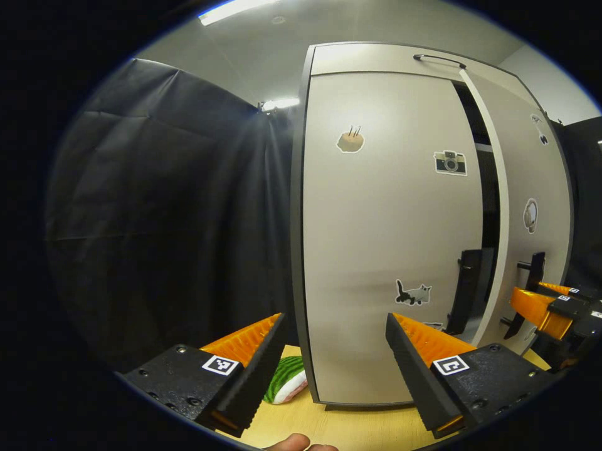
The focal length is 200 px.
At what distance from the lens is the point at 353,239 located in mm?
241

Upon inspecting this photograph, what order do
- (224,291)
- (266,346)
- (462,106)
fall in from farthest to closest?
(224,291)
(462,106)
(266,346)

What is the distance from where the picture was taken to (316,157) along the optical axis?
0.823 feet

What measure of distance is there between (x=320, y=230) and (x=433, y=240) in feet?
0.483

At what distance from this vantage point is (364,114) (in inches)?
9.18

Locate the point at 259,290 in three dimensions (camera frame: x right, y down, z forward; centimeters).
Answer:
(-20.6, 34.4, 88.6)

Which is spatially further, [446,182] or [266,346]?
[446,182]

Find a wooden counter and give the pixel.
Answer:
(344, 426)

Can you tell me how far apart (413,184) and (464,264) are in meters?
0.130

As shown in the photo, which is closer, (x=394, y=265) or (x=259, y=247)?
(x=394, y=265)

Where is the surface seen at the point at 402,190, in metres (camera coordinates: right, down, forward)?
(0.124, -0.051, 0.221)

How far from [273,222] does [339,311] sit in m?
0.704

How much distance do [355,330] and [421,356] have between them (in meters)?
0.203

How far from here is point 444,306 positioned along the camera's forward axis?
0.672ft

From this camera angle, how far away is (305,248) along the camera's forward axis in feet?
0.846

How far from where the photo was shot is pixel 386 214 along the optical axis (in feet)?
0.748

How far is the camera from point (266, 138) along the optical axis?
2.984ft

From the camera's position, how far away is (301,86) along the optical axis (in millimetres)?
260
